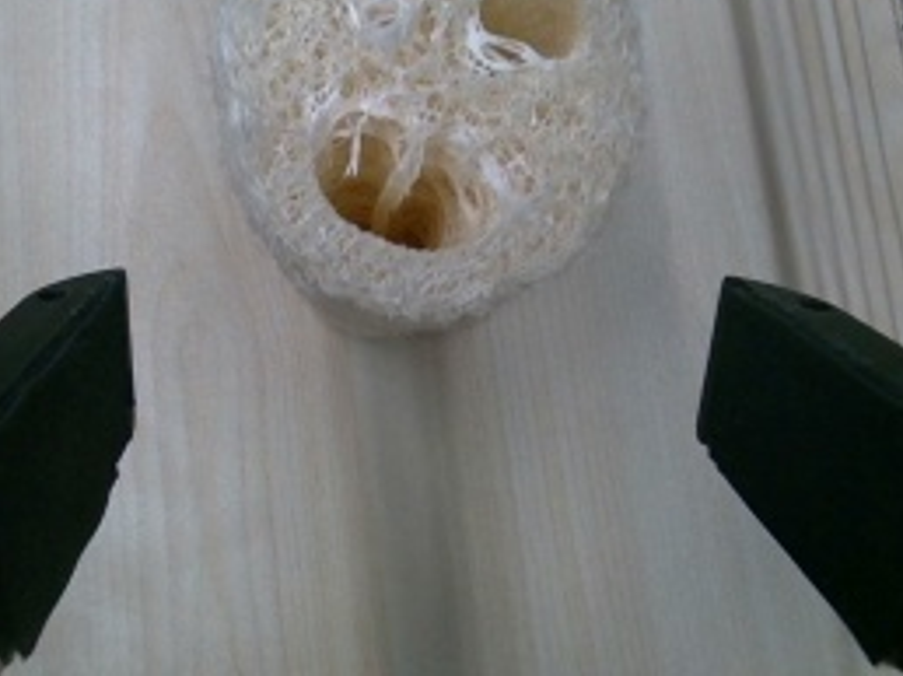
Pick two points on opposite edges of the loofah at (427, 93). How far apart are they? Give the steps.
Real size ≈ 5.6 cm
Endpoints: (217, 82), (637, 104)
Size in the image = √((637 - 217)² + (104 - 82)²) = 421 px
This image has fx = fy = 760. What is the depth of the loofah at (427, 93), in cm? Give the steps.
Depth = focal length · real size / size in the image = 760 · 5.6 / 421 = 10.1 cm
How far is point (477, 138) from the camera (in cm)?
10.2
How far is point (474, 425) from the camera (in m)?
0.17
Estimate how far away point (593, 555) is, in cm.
16.9
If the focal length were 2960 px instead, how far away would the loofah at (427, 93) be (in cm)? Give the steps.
Depth = focal length · real size / size in the image = 2960 · 5.6 / 421 = 39.4 cm
